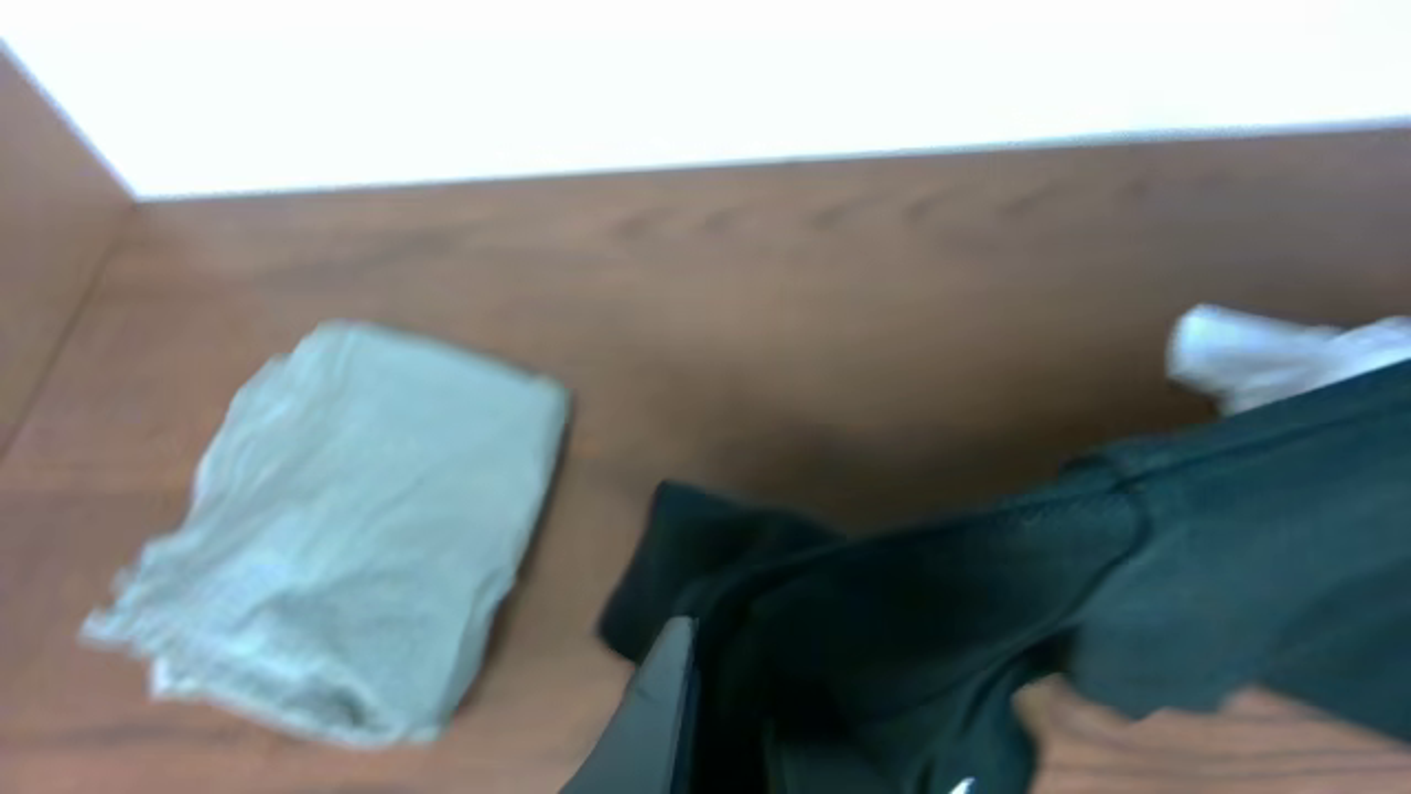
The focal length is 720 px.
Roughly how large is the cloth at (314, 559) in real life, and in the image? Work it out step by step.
Actual span ≈ 28.5 cm
Edge pixels: (253, 715), (403, 336)
Span in pixels = sqrt((403 - 253)^2 + (715 - 336)^2) = 408 px
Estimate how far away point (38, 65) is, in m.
0.64
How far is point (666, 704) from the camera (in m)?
0.07
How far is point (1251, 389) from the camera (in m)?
0.60
